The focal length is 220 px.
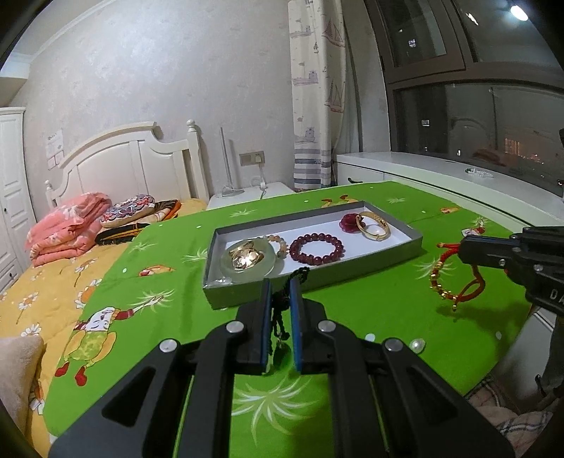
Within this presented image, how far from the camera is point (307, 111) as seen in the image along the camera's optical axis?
1.135 m

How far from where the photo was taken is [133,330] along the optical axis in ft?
0.652

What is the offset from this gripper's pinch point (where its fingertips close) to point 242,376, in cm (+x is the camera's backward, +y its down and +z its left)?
(-2.4, 8.8, 3.3)

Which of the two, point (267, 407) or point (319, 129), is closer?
point (267, 407)

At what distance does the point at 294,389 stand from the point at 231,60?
1703 millimetres

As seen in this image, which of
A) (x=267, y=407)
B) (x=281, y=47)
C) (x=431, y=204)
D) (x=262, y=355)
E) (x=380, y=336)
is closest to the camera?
(x=262, y=355)

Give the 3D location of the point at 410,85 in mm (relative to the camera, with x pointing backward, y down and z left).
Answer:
(-797, -770, -681)

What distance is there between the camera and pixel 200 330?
0.204 meters

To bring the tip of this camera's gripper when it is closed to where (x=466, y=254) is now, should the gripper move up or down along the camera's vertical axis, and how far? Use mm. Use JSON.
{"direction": "up", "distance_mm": 18}

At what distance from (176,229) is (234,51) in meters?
1.420

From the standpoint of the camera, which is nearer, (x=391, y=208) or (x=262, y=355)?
(x=262, y=355)

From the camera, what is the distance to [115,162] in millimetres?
1187

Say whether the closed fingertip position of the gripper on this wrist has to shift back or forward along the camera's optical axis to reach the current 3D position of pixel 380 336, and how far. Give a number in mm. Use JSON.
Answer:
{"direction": "forward", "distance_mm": 40}

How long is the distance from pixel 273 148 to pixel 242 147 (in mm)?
221

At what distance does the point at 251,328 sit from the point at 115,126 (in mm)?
1795

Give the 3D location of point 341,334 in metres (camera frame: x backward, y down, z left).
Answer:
(-0.074, 0.039, -0.023)

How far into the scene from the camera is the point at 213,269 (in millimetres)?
282

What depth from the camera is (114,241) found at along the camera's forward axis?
944 millimetres

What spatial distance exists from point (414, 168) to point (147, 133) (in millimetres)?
1550

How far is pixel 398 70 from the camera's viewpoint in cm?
81.8

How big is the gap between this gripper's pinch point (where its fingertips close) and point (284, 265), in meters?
0.167

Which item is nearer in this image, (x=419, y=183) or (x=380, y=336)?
(x=380, y=336)

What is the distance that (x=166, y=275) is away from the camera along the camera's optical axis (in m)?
0.305

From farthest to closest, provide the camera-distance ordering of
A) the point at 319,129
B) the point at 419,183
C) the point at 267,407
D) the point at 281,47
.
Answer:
the point at 281,47
the point at 319,129
the point at 419,183
the point at 267,407

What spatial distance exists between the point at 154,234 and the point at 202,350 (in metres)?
0.507

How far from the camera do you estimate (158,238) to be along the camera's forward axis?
45.6cm

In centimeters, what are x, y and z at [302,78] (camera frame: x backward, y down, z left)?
(-108.3, -93.1, -13.0)
